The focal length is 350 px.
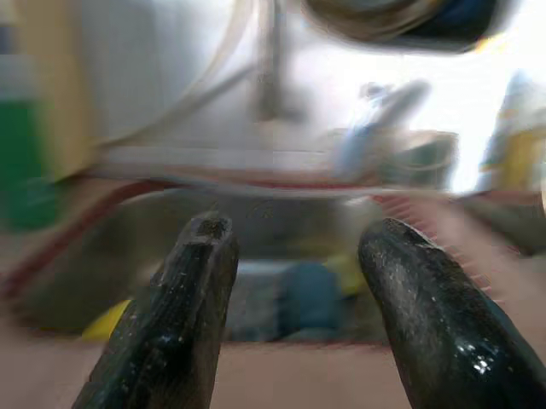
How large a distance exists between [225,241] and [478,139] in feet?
1.703

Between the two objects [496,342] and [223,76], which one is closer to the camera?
[496,342]

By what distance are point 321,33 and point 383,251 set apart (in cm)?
51.5

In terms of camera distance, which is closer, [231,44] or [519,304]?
[519,304]

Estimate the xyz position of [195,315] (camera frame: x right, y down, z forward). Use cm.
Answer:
(-1.4, 2.0, 6.1)

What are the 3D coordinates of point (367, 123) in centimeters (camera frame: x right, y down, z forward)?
(13.8, -12.3, 51.1)

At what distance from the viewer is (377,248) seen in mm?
91

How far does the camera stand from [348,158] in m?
0.530

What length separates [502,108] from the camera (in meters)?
0.469

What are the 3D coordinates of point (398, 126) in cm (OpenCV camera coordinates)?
(20.9, -13.4, 57.7)

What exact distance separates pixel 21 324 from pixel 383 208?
0.441 meters

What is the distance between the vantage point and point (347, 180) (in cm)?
54.4

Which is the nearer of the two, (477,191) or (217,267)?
(217,267)

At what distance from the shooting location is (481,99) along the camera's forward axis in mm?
476

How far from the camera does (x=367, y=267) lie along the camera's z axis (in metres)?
0.097

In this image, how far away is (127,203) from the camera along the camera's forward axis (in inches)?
19.33

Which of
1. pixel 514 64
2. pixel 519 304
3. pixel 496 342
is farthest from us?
pixel 514 64

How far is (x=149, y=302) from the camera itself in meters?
0.062

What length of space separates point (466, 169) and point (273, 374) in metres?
0.441

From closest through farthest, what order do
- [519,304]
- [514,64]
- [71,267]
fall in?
[519,304] → [71,267] → [514,64]

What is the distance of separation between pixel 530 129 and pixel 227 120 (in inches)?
19.49

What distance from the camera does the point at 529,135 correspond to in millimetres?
551
